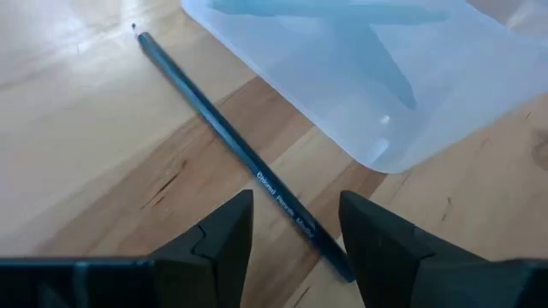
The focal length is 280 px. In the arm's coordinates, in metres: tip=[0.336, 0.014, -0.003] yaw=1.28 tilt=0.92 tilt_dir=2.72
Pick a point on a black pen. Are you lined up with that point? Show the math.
Black pen: at (324, 243)
Spot straight below the gripper: (293, 217)
Gap right in the image: about 0.013 m
Gap up in the image: about -0.012 m
Image right, in the arm's axes = (cos(yaw), sin(yaw)) = (cos(1.28), sin(1.28)) = (0.287, 0.958)
Image up, in the arm's axes = (-sin(yaw), cos(yaw)) = (-0.958, 0.287)
Move = gap right * image right + gap up * image up = 0.013 * (0.287, 0.958) + (-0.012) * (-0.958, 0.287) = (0.015, 0.009) m
Target = tip + move = (0.336, 0.014) + (0.015, 0.009) = (0.351, 0.023) m
Distance to move = sqrt(0.015^2 + 0.009^2) = 0.017 m
Lined up (within 0.02 m)? 0.017 < 0.02, so yes
